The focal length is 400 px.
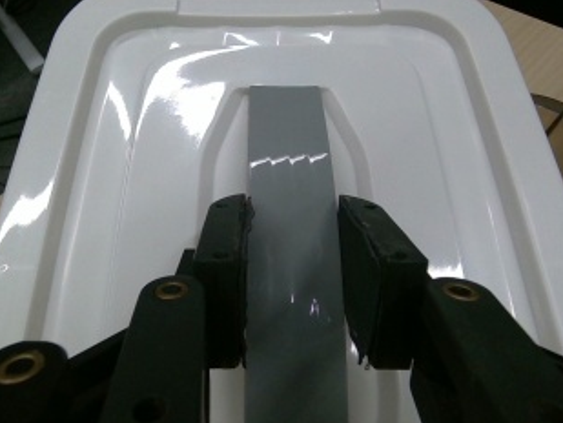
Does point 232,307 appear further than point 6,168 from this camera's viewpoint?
No

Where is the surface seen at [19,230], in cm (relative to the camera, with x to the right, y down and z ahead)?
(-6.7, 0.5, 9.7)

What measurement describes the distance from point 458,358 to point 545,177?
0.266 feet

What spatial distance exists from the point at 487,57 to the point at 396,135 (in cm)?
4.7

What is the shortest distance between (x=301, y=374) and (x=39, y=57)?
1779 millimetres

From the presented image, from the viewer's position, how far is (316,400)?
8.4cm

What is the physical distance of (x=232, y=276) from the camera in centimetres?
7.3

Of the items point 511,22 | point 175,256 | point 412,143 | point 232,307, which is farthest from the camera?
point 511,22

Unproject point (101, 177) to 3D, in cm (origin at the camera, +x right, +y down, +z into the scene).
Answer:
(-5.3, -1.0, 11.3)

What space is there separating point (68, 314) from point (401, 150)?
0.342ft

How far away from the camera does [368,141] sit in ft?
0.409

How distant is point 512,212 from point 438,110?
0.042m

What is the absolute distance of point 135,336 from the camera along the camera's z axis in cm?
5.7

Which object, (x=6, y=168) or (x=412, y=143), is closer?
(x=412, y=143)

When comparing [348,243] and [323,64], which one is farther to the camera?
[323,64]

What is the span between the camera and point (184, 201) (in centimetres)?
11.0

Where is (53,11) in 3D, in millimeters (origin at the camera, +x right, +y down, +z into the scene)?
(-993, -870, 1651)

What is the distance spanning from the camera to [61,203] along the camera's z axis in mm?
104

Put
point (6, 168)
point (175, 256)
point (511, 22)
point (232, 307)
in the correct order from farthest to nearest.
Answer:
1. point (6, 168)
2. point (511, 22)
3. point (175, 256)
4. point (232, 307)

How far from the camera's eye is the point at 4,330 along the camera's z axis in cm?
8.8

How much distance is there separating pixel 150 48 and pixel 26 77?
1.682 meters

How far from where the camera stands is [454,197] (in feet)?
0.381

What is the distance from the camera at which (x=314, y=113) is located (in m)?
0.116
